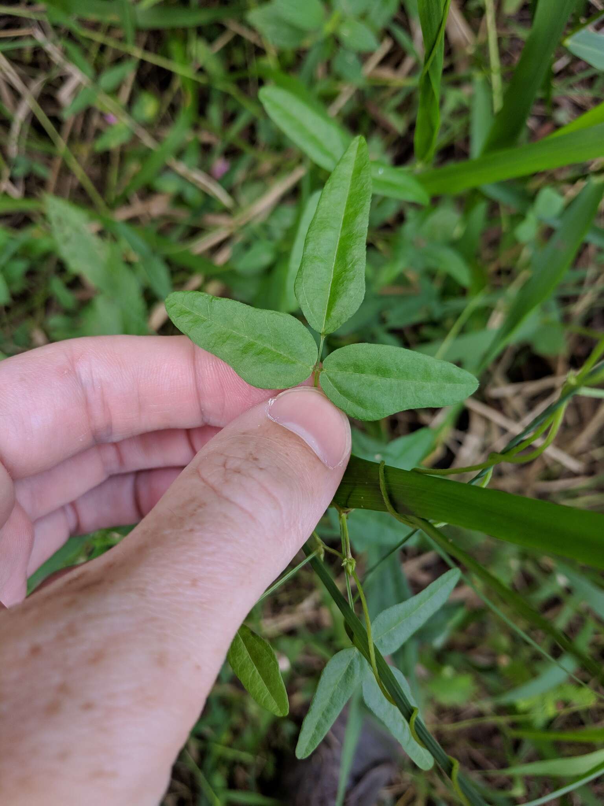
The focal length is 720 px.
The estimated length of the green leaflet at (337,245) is 4 centimeters.
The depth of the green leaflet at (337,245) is 15 centimeters.
